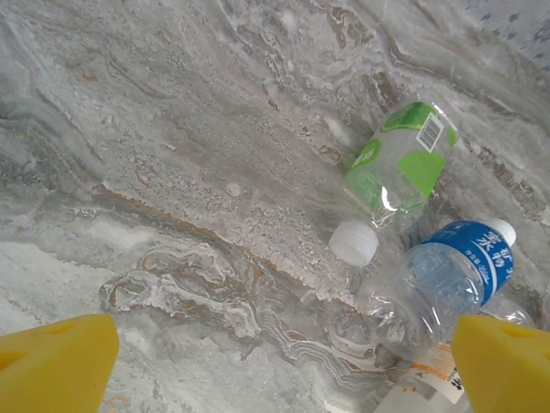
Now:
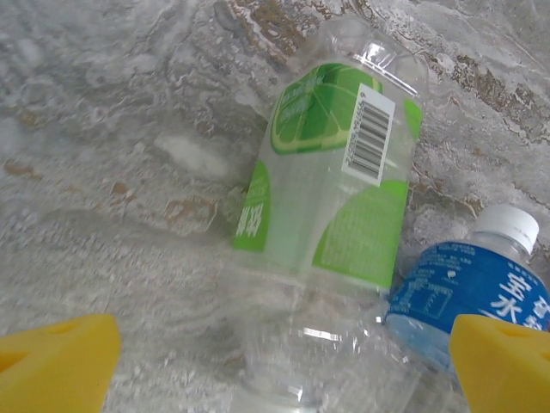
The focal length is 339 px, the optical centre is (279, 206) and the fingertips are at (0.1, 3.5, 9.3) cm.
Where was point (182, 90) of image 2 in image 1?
[340, 103]
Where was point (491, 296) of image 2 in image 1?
[477, 236]
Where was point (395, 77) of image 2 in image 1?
[446, 117]
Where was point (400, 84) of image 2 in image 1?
[447, 121]
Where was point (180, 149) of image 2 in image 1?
[333, 125]
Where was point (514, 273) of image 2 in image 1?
[492, 232]
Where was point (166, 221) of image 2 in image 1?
[319, 152]
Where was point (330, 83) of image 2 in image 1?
[417, 108]
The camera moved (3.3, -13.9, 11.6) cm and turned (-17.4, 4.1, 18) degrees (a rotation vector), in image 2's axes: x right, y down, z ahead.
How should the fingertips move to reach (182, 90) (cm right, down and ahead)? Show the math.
Match in image 1: (340, 103)
Lens distortion: small
Corrected for the turn = (340, 103) rotated by (17.4, -4.1, -18) degrees = (265, -35)
Disparity in y = -35 - 90 = -125 px
Pixels from centre = -35 - 206 = -241 px
Depth = (focal length * move down - pixels from centre * move ahead) / disparity = (339 * (-13.9) - (-241) * 11.6) / (-125) = (-4712.1 - (-2795.6)) / (-125) = -1916.5 / (-125) = 15.3 cm
Right of the camera = (x - centre x) * depth / focal length = (182 - 279) * 15.3 / 339 = -4.4 cm
Down from the camera = (y - centre y) * depth / focal length = (90 - 206) * 15.3 / 339 = -5.2 cm
Offset = (right, down, depth) - fingertips = (-4.4, -5.2, 15.3) - (0.1, 3.5, 9.3) = (-4.5, -8.7, 6.0) cm
Would closing now pinch that exact spot? no
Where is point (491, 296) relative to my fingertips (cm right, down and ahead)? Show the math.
Match in image 1: (477, 236)
Lens distortion: small
Corrected for the turn = (477, 236) rotated by (17.4, -4.1, -18) degrees = (438, 74)
Disparity in y = 74 - 296 = -222 px
Pixels from centre = 74 - 206 = -132 px
Depth = (focal length * move down - pixels from centre * move ahead) / disparity = (339 * (-13.9) - (-132) * 11.6) / (-222) = (-4712.1 - (-1531.2)) / (-222) = -3180.9 / (-222) = 14.3 cm
Right of the camera ≈ 9.1 cm
Down from the camera ≈ 3.8 cm
Offset = (right, down, depth) - fingertips = (9.1, 3.8, 14.3) - (0.1, 3.5, 9.3) = (9.0, 0.3, 5.0) cm
Would closing now pinch that exact spot? no
